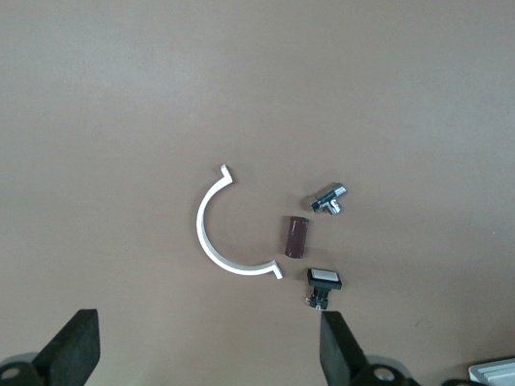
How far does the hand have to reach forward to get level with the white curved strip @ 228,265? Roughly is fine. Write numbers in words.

forty-three centimetres

